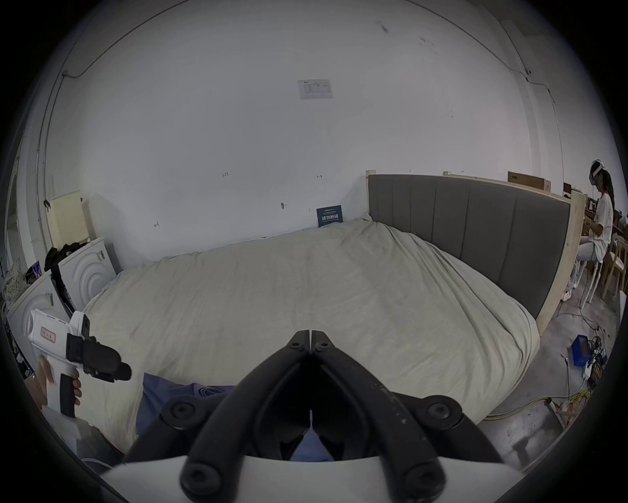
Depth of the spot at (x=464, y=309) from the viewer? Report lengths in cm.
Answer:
34.8 centimetres
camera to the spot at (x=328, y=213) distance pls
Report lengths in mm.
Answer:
1266 millimetres
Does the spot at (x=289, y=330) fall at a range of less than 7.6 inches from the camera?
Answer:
No
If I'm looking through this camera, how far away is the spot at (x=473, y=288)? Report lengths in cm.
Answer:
38.0 centimetres
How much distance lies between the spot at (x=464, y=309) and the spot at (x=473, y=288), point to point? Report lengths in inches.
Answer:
3.3 inches
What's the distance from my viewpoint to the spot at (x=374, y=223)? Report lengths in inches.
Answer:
40.9 inches
